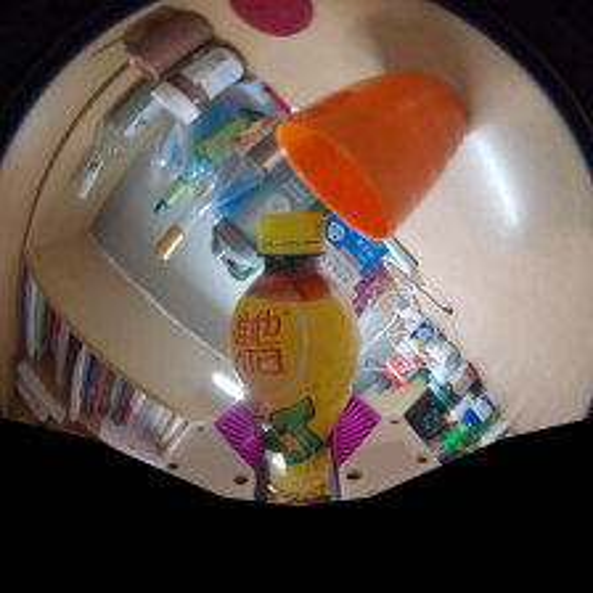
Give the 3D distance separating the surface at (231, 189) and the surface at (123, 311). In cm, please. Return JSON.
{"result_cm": 37.1}
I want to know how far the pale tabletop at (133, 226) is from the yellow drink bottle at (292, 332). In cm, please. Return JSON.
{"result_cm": 67.6}
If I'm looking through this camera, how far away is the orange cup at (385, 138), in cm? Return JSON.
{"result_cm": 6.7}
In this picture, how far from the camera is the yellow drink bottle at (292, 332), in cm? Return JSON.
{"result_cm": 8.3}
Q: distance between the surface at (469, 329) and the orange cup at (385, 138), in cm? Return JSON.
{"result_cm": 37.8}
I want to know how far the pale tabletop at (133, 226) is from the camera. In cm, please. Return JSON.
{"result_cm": 51.8}
